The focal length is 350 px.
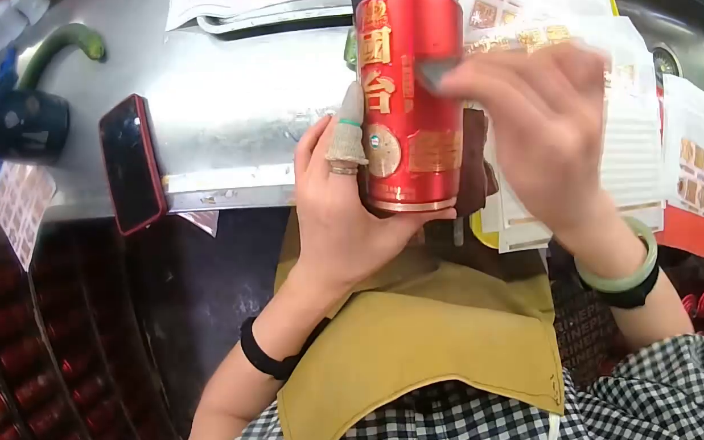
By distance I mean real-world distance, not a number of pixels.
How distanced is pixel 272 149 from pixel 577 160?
296 mm

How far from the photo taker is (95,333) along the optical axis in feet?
2.822

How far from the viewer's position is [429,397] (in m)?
0.207

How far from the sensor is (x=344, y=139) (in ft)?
0.801

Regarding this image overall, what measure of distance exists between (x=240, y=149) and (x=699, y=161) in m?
0.624

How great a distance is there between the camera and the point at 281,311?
298 mm

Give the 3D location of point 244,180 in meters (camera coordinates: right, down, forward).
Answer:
(-0.118, -0.043, 0.371)

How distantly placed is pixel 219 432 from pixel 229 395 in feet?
0.139

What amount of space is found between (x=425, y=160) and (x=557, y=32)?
0.266m

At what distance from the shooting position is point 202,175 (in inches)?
14.69

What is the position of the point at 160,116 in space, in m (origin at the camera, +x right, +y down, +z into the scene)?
(-0.243, -0.127, 0.377)

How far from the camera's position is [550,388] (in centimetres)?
16.4

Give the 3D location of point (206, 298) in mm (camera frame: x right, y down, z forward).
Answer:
(-480, 253, 1060)

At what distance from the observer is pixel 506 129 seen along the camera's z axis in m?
0.170

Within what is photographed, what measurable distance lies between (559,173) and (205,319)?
1170 millimetres

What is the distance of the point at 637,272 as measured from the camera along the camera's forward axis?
0.666 ft

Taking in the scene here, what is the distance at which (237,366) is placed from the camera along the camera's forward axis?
0.325 metres
